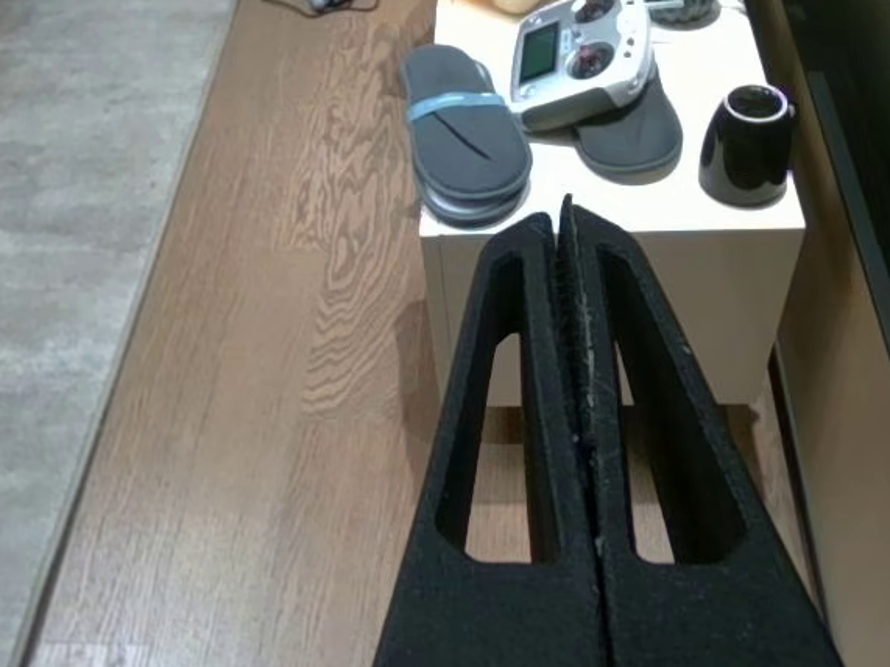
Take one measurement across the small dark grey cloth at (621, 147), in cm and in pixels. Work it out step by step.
Physical span ≈ 10.6 cm
Edge pixels: (591, 168), (673, 113)
Span in pixels = √((673 - 591)² + (168 - 113)²) = 99 px
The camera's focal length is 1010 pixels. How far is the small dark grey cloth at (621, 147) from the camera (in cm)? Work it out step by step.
Depth = focal length · physical span / span in pixels = 1010 · 10.6 / 99 = 108.1 cm
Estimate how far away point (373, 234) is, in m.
1.553
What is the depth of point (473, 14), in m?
1.218
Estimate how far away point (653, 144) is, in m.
1.026
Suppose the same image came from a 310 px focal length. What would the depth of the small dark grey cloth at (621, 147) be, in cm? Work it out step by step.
Depth = focal length · physical span / span in pixels = 310 · 10.6 / 99 = 33.2 cm
